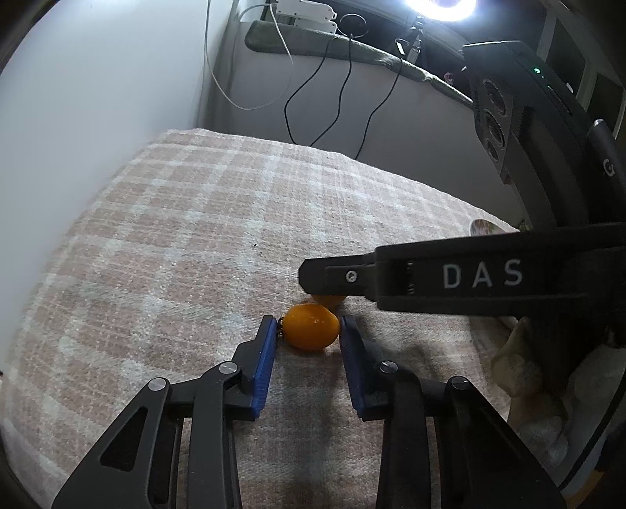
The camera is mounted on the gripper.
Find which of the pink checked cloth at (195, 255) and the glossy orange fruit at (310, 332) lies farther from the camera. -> pink checked cloth
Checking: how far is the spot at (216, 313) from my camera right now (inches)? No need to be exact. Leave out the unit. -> 5
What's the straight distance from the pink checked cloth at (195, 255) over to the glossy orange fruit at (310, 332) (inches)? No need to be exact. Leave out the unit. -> 3
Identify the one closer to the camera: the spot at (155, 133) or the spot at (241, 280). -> spot at (241, 280)
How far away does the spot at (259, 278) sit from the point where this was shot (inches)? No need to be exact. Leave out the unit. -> 6
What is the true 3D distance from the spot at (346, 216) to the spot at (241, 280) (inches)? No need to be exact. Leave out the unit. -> 5
